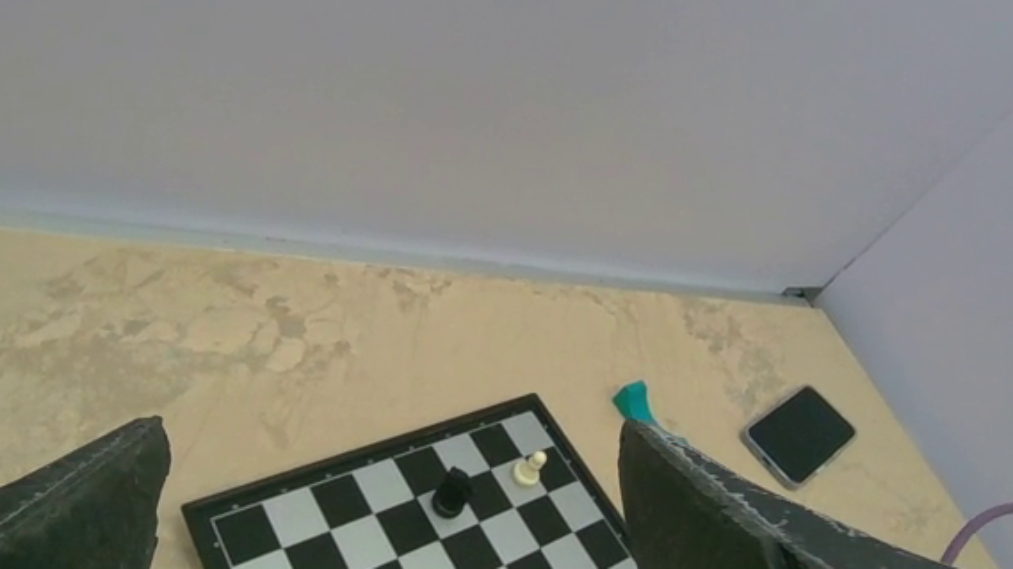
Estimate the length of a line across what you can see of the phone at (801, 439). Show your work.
Actual span ≈ 7.1 cm
Edges: (772, 409), (824, 462)
Span in the image = √((824 - 772)² + (462 - 409)²) = 74 px
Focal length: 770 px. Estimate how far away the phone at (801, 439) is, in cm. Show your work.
Distance = focal length · actual span / span in the image = 770 · 7.1 / 74 = 73.9 cm
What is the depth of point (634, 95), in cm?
69.5
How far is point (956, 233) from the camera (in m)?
0.861
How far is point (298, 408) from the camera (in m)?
0.601
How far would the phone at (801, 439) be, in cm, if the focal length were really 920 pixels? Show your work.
Distance = focal length · actual span / span in the image = 920 · 7.1 / 74 = 88.3 cm
